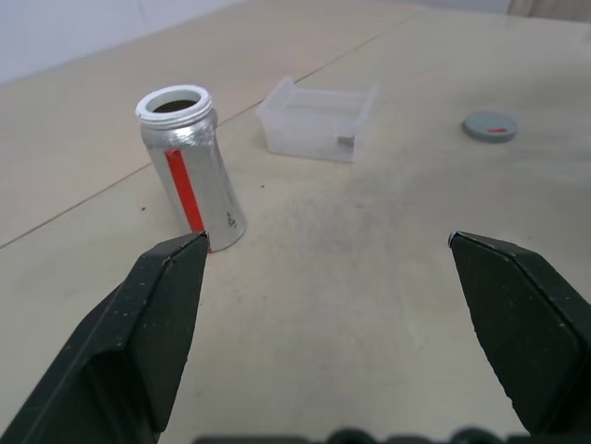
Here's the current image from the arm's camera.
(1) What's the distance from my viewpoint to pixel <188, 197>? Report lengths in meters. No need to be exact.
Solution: 0.24 m
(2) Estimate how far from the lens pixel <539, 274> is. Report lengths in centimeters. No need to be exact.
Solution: 7 cm
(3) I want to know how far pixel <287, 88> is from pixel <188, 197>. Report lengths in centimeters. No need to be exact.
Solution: 21 cm
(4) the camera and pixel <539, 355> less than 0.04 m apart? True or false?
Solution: False
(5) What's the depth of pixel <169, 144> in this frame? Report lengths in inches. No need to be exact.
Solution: 8 in
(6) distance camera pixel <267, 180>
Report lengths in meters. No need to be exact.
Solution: 0.33 m
